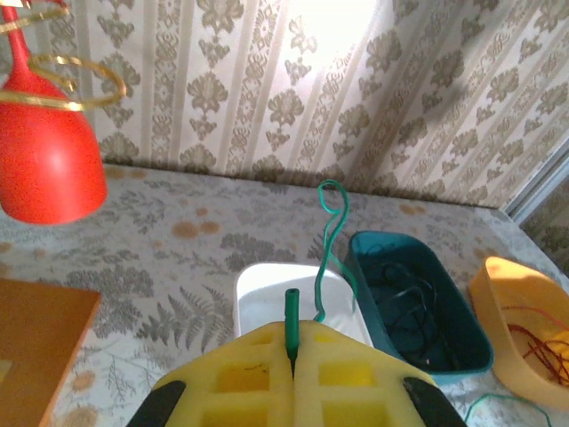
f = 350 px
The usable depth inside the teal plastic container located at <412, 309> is 6.3 centimeters.
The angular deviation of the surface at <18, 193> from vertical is 3 degrees.
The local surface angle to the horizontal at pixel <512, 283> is 80 degrees.
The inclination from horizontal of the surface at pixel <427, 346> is 1 degree.
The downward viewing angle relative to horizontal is 38 degrees.
